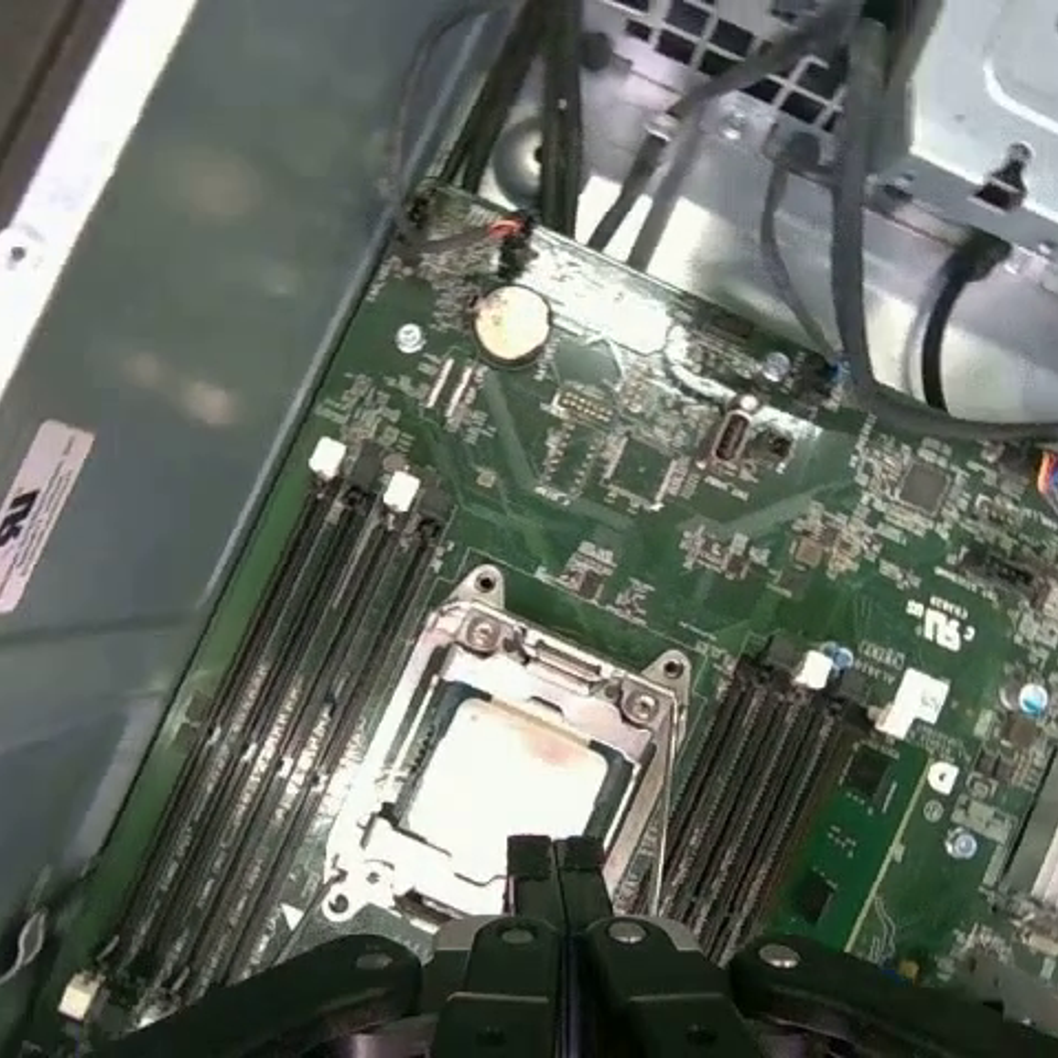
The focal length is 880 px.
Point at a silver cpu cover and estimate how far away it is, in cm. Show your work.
Location: (514, 732)
Opposite edges: (378, 729), (637, 839)
Size in pixels = √((637 - 378)² + (839 - 729)²) = 281 px
Physical size ≈ 7.5 cm
Depth = focal length · physical size / size in pixels = 880 · 7.5 / 281 = 23.5 cm
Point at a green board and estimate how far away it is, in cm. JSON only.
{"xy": [851, 538], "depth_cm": 24.1}
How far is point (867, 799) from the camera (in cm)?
21.6
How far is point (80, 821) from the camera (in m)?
0.218
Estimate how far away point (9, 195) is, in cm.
8.8
